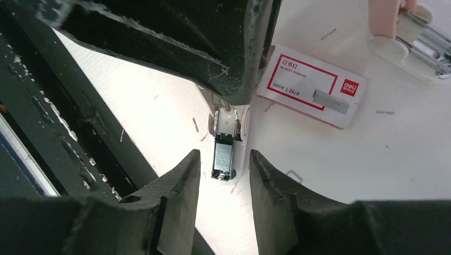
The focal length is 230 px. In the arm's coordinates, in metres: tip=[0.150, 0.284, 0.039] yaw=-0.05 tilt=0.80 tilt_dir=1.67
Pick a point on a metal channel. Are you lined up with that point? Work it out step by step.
Metal channel: at (226, 125)
Where the gripper would land, going straight down: (228, 148)
Gap right in the image ~ -0.001 m
Gap up in the image ~ 0.018 m
Image right, in the arm's axes = (cos(yaw), sin(yaw)) = (cos(-0.05), sin(-0.05)) = (0.999, -0.050)
Image up, in the arm's axes = (-sin(yaw), cos(yaw)) = (0.050, 0.999)
Move = gap right * image right + gap up * image up = -0.001 * (0.999, -0.050) + 0.018 * (0.050, 0.999) = (0.000, 0.018) m
Target = tip + move = (0.150, 0.284) + (0.000, 0.018) = (0.150, 0.302) m
Length of the move = sqrt(0.000**2 + 0.018**2) = 0.018 m
Lined up (within 0.02 m)? 0.018 < 0.02, so yes
